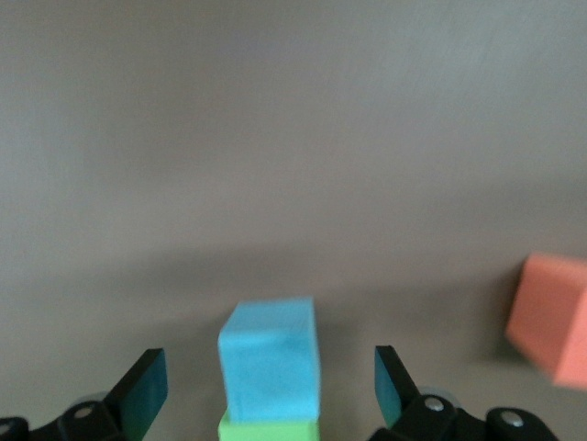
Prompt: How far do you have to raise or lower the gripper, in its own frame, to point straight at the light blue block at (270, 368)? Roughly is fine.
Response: You'd move 3 centimeters down.

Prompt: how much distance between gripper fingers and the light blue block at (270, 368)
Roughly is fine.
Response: The gap is 6 centimeters.

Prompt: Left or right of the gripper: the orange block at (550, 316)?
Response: Easy: right.

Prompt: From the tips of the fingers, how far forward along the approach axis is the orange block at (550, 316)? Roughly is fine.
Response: Approx. 5 centimeters.

